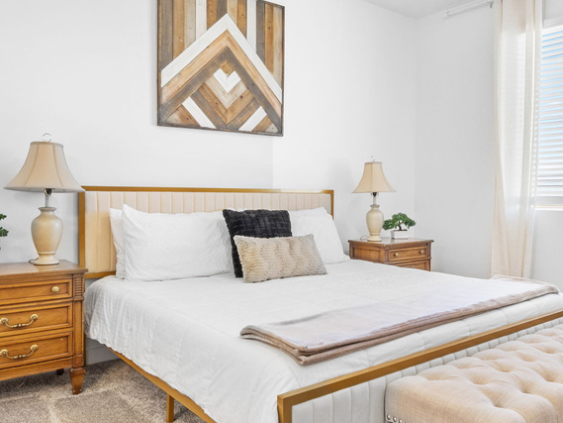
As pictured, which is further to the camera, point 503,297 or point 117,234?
point 117,234

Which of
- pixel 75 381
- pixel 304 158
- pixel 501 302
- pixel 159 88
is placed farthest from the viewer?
pixel 304 158

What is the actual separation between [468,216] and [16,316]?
3604 mm

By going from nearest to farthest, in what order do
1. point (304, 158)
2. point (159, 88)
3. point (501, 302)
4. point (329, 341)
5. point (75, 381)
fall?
point (329, 341) < point (501, 302) < point (75, 381) < point (159, 88) < point (304, 158)

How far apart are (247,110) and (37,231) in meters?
1.70

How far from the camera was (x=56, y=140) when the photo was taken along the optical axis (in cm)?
313

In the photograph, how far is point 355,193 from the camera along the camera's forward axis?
14.9 ft

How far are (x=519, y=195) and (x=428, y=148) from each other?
113cm

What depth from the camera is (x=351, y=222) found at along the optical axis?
179 inches

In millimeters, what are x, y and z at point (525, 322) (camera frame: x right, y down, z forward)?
(1133, 512, 2219)

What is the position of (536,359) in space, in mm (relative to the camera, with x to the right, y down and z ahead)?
(962, 554, 1800)

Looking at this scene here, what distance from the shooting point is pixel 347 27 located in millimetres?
4446

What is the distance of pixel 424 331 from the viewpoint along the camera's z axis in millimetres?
1903

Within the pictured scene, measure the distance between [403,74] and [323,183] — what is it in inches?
59.7

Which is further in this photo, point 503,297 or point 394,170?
point 394,170

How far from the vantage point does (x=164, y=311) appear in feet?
7.36

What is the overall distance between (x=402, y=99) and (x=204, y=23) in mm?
2198

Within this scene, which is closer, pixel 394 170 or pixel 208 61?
pixel 208 61

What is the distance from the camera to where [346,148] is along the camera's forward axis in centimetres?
448

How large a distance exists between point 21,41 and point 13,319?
5.19 ft

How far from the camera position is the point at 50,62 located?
3.10 meters

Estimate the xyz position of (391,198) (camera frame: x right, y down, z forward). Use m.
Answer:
(1.09, -0.13, 4.83)

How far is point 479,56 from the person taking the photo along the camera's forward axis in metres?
4.35
